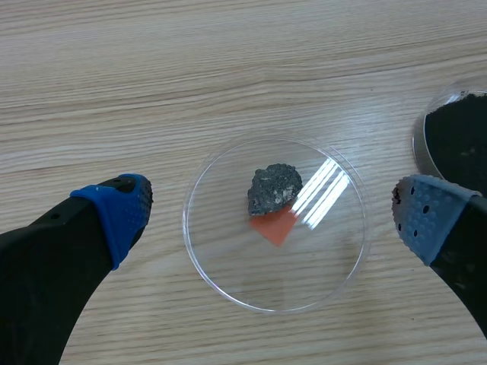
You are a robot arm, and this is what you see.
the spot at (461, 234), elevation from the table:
7.5 cm
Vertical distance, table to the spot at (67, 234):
8.3 cm
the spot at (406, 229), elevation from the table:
5.2 cm
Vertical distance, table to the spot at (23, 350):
8.7 cm
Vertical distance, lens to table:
15.4 cm
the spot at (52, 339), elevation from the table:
7.9 cm
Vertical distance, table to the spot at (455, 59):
0.0 cm
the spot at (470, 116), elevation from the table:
0.0 cm
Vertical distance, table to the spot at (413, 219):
5.8 cm
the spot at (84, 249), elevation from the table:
7.5 cm
